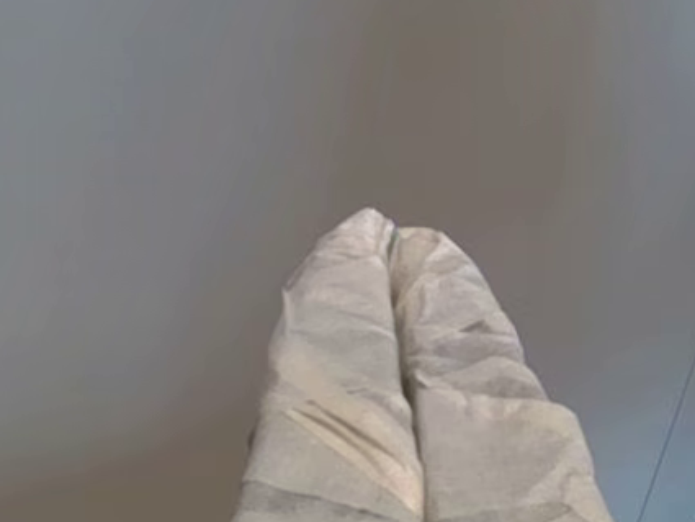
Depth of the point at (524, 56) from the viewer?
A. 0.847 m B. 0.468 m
B.
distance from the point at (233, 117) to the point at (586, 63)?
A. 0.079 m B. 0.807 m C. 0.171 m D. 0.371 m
C.
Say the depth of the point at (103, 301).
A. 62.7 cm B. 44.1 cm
B.
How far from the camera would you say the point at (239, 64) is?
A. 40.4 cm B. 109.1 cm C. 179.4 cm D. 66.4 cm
A.
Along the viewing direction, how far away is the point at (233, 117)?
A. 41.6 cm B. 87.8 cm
A.
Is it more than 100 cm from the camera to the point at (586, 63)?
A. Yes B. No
B.
